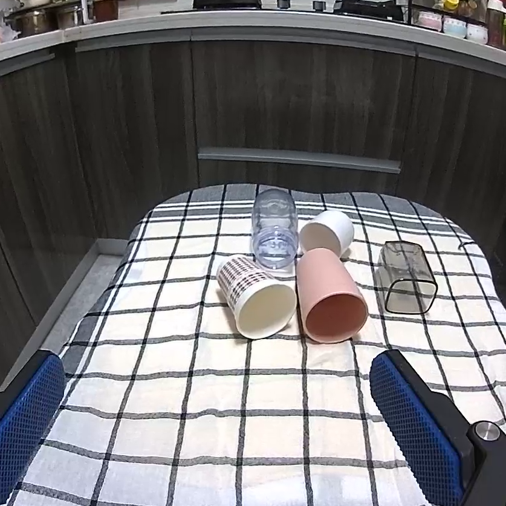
### More than 4cm wide: is that true of the pink cup located at (334, 316)? Reply YES or NO.
YES.

